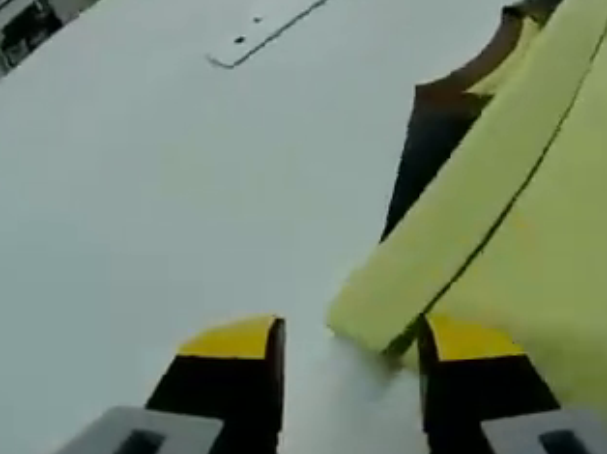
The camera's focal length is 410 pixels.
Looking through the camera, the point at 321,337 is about 0.168 m away.
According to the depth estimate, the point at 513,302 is 0.140 m from the camera.
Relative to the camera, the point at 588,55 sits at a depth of 0.194 m.
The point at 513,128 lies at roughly 0.183 m from the camera.
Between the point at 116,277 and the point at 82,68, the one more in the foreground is the point at 116,277.
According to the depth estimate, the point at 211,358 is 0.101 m from the camera.
